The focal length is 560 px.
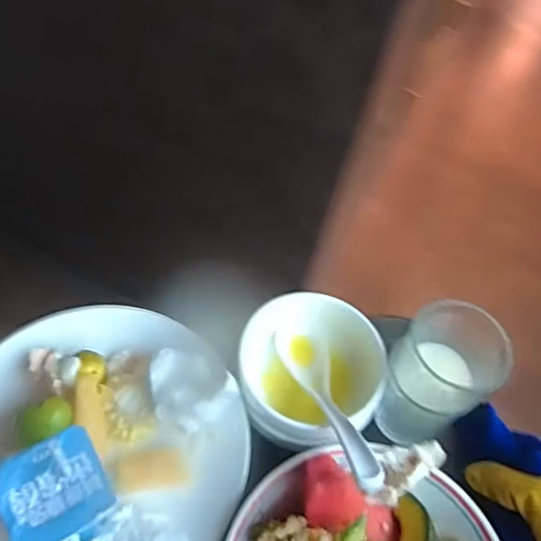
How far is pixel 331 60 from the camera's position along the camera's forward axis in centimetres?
84.2

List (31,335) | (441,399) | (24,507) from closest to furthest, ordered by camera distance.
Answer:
(24,507)
(441,399)
(31,335)

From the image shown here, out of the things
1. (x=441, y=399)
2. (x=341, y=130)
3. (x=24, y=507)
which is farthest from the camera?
(x=341, y=130)

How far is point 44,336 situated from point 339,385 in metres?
0.248

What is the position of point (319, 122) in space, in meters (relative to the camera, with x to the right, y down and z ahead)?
(0.078, -0.235, 0.892)

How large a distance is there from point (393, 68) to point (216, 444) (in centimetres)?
99.3

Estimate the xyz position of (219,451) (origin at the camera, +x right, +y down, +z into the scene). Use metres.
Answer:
(-0.039, 0.137, 0.425)

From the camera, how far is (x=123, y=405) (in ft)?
1.386

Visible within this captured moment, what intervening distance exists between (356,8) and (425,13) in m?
0.397

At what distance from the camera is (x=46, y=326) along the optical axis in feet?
1.524

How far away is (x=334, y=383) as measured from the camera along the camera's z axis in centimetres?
48.3

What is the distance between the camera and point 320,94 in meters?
0.868

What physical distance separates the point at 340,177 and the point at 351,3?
1.048 ft

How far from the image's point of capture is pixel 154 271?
91.2 cm

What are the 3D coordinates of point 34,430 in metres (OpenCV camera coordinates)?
(-0.165, 0.111, 0.394)

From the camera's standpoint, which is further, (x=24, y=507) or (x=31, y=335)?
(x=31, y=335)

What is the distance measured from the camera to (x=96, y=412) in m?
0.417

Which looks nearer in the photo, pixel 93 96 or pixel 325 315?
pixel 325 315

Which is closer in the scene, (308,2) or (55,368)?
(55,368)

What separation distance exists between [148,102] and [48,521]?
2.073ft

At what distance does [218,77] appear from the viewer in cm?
85.4

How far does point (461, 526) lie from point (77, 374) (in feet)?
0.978

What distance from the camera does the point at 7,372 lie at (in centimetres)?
43.9
